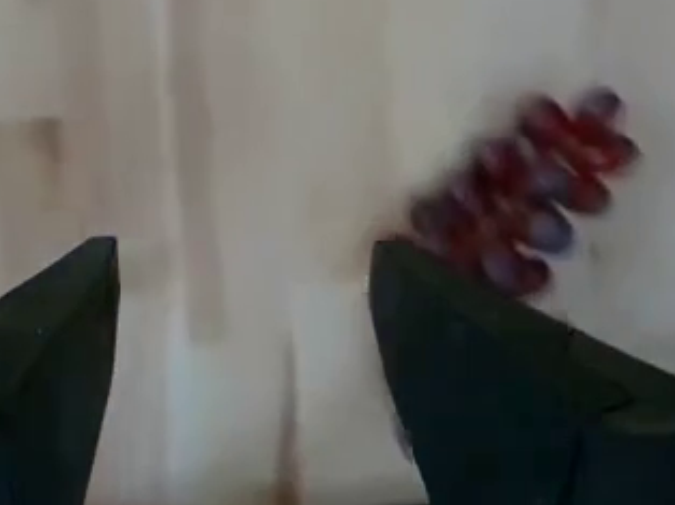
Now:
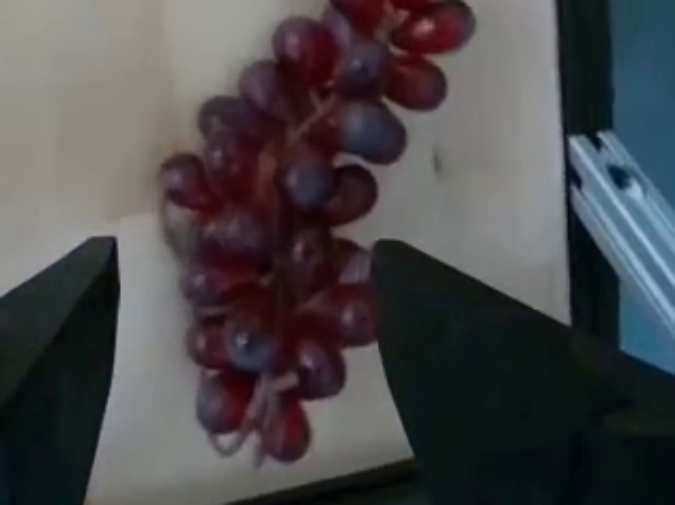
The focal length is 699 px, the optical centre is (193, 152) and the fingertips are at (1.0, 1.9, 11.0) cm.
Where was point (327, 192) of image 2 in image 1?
[513, 276]
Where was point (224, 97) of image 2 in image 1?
[433, 196]
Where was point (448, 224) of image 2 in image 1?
[597, 300]
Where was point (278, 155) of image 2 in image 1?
[473, 244]
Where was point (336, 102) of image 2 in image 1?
[522, 207]
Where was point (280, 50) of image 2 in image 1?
[479, 164]
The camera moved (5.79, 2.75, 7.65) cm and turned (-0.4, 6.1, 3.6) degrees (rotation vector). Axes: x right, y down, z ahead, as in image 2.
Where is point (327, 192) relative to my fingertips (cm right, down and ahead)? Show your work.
Match in image 1: (513, 276)
Lens distortion: small
Without the rotation = (513, 276) rotated by (0.4, -6.1, -3.6) degrees = (433, 249)
Shift in x = 433 − 327 = 106 px
Pixels from centre = 433 − 193 = 240 px
Depth = (focal length × move right − pixels from centre × move ahead) / shift = (699 × 5.79 − 240 × 7.65) / 106 = (4047.21 − 1836) / 106 = 2211.21 / 106 = 20.9 cm
Right of the camera = (x − centre x) × depth / focal length = (327 − 193) × 20.9 / 699 = 4.0 cm
Down from the camera = (y − centre y) × depth / focal length = (192 − 152) × 20.9 / 699 = 1.2 cm
Offset = (right, down, depth) − fingertips = (4.0, 1.2, 20.9) − (1.0, 1.9, 11.0) = (3.0, -0.7, 9.9) cm
Between the fingers? no
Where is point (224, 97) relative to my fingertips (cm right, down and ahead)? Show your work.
Match in image 1: (433, 196)
Lens distortion: small
Without the rotation = (433, 196) rotated by (0.4, -6.1, -3.6) degrees = (354, 177)
Shift in x = 354 − 224 = 130 px
Pixels from centre = 354 − 193 = 161 px
Depth = (focal length × move right − pixels from centre × move ahead) / shift = (699 × 5.79 − 161 × 7.65) / 130 = (4047.21 − 1231.65) / 130 = 2815.56 / 130 = 21.7 cm
Right of the camera = (x − centre x) × depth / focal length = (224 − 193) × 21.7 / 699 = 1.0 cm
Down from the camera = (y − centre y) × depth / focal length = (97 − 152) × 21.7 / 699 = -1.7 cm
Offset = (right, down, depth) − fingertips = (1.0, -1.7, 21.7) − (1.0, 1.9, 11.0) = (0.0, -3.6, 10.7) cm
Between the fingers? no
